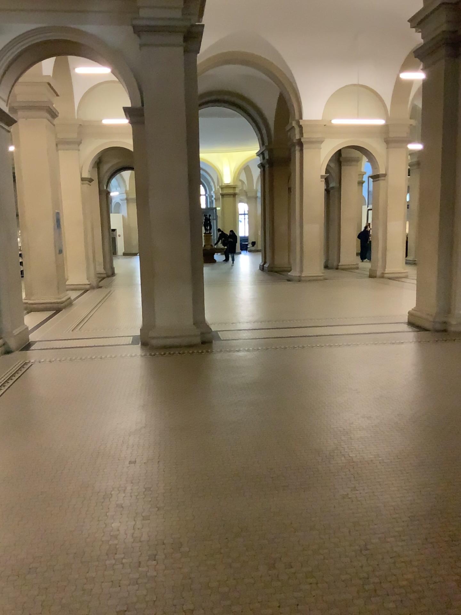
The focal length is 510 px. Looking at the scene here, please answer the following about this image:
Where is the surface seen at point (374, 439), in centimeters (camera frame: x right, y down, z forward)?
(105, 101, 369)

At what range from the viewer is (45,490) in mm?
3088

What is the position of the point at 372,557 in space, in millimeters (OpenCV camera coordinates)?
(673, 1210, 2402)

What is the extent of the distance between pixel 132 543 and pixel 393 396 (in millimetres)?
2825

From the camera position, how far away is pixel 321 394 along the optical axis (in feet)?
15.4

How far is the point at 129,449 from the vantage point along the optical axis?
3.63 m

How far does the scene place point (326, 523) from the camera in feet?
8.77

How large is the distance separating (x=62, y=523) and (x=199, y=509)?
73 cm

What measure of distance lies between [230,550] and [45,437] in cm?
198

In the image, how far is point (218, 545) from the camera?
99.0 inches

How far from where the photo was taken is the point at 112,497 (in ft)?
9.78

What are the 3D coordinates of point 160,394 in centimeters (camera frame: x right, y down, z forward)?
(-64, 87, 477)

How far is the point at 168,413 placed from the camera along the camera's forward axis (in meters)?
4.30

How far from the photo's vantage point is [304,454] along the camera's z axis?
350 cm

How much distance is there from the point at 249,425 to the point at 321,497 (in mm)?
1160

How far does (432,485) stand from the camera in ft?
9.97
